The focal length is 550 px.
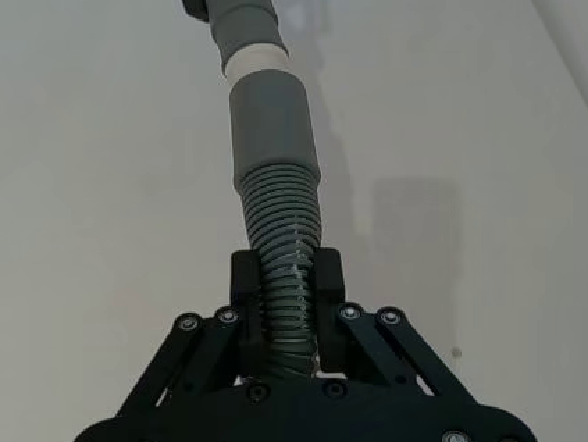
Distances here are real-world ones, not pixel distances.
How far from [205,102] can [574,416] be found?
0.268m

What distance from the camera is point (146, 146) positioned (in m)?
0.321

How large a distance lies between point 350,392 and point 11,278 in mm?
229

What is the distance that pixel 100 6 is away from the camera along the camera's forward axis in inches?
14.10

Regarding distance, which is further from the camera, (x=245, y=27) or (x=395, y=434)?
(x=245, y=27)

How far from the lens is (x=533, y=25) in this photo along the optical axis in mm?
404

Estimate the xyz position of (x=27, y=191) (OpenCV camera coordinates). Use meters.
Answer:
(-0.152, -0.017, 0.302)

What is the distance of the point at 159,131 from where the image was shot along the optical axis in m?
0.326

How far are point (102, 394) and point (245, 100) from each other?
0.168m

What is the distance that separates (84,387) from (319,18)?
281 mm

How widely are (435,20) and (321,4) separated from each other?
8.4 cm

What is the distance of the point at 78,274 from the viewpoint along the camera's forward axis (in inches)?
11.30

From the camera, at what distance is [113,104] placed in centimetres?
33.0

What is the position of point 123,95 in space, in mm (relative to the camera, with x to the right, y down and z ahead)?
(-107, -79, 333)

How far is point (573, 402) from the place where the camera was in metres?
0.292

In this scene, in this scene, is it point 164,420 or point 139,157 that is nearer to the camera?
point 164,420

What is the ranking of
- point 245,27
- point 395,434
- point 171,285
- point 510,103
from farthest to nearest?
point 510,103
point 171,285
point 245,27
point 395,434

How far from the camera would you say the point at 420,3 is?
400mm

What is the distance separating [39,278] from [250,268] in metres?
0.174

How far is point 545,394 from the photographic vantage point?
11.50 inches

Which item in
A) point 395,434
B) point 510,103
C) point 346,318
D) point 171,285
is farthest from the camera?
point 510,103

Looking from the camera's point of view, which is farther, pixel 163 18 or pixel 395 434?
pixel 163 18

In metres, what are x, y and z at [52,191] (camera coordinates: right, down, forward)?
(-0.138, -0.017, 0.304)
